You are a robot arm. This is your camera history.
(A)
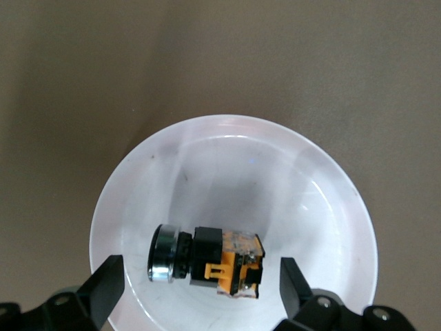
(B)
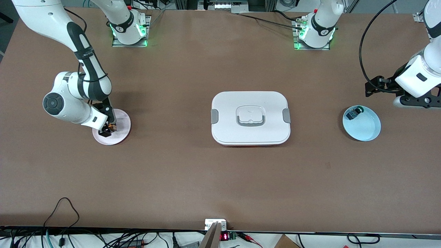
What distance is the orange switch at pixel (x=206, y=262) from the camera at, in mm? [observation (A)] 154 mm
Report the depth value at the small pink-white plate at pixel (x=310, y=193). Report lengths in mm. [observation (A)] 175 mm
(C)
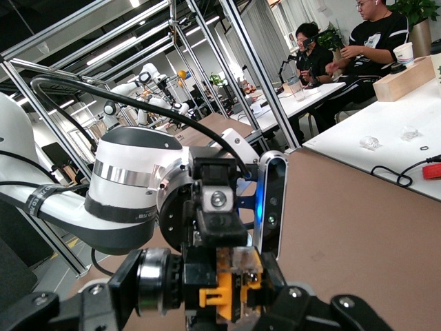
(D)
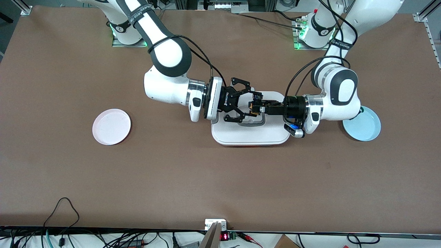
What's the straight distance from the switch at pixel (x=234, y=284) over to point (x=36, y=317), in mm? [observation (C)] 80 mm
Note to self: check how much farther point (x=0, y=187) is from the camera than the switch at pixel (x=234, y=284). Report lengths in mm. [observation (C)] 217 mm
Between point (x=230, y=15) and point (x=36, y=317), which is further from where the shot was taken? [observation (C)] Point (x=230, y=15)
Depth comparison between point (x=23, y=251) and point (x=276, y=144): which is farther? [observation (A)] Point (x=23, y=251)
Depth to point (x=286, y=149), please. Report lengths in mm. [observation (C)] 1292 mm
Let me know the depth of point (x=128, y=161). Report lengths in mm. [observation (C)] 291 mm
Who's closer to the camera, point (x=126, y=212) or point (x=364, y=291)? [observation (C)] Point (x=126, y=212)
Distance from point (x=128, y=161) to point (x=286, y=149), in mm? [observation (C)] 1087 mm
